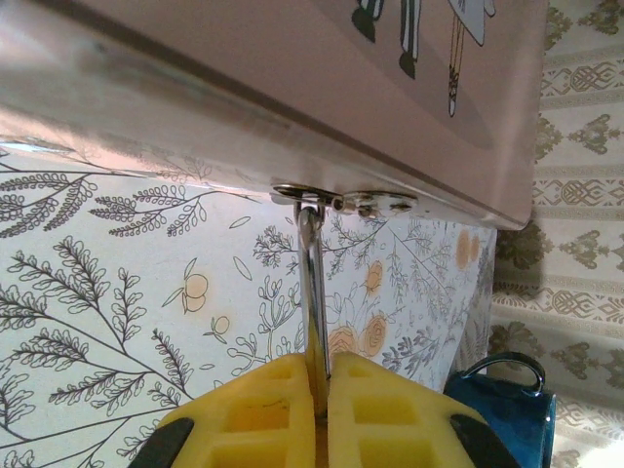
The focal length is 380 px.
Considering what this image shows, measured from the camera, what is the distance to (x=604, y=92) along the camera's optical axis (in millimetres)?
457

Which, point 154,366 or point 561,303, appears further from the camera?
point 561,303

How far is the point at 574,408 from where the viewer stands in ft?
1.568

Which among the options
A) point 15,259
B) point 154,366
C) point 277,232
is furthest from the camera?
point 277,232

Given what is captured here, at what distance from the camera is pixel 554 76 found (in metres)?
0.489

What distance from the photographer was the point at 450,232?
1.128 ft

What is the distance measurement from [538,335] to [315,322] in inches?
20.72

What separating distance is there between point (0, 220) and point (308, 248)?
0.075 meters

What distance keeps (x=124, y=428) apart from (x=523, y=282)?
525 millimetres

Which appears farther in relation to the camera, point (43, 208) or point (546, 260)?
point (546, 260)

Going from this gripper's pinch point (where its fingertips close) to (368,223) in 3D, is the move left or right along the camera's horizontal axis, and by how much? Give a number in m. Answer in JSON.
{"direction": "right", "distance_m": 0.030}

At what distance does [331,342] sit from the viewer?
205 millimetres

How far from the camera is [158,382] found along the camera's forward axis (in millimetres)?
126

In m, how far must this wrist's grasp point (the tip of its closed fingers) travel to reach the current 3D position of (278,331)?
0.080

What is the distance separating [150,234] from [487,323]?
18.03 inches

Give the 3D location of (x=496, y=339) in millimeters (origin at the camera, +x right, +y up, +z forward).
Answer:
(258, -149, 536)

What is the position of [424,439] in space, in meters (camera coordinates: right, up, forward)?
(0.017, -0.032, 0.058)

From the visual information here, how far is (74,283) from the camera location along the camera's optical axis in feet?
0.342

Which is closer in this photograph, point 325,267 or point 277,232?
point 277,232

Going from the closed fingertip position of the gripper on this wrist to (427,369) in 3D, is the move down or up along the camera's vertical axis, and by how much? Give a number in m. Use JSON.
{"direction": "down", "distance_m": 0.081}

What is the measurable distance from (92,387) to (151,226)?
0.164 feet

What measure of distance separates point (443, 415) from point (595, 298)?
0.519 meters

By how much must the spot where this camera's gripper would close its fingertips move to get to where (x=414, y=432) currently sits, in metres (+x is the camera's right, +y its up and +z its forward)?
(0.014, 0.003, -0.035)

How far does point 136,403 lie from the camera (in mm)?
121

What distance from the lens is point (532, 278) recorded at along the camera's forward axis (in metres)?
0.507

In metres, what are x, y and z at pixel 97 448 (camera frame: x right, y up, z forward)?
(-0.065, -0.064, 0.112)

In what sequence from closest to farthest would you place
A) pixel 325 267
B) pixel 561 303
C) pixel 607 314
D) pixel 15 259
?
pixel 15 259 → pixel 325 267 → pixel 607 314 → pixel 561 303
